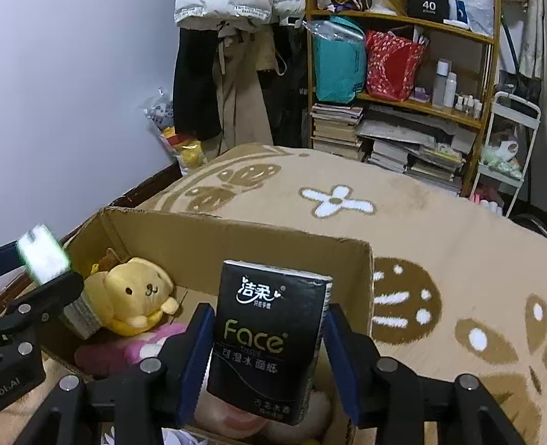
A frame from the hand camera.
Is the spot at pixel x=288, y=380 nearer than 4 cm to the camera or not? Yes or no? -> no
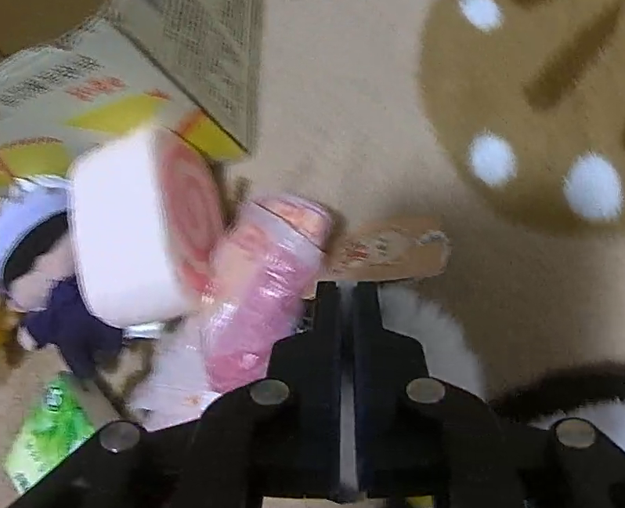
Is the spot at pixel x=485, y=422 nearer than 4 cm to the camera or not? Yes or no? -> no
